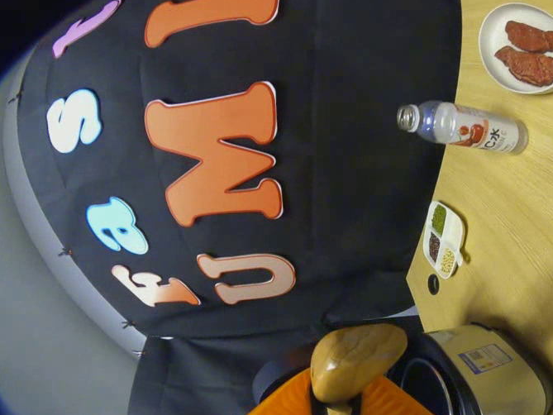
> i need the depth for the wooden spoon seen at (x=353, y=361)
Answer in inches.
about 3.1 inches
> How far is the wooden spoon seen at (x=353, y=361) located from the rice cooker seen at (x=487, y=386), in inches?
about 8.7 inches
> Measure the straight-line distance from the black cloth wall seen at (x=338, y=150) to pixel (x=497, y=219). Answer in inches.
about 14.7 inches
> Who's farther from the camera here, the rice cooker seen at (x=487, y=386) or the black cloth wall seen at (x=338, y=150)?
the black cloth wall
